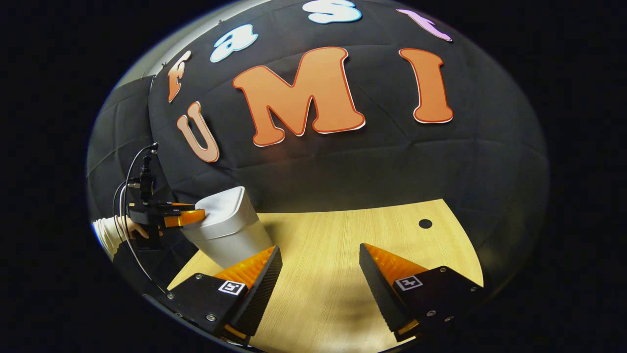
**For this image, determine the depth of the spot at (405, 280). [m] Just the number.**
0.066

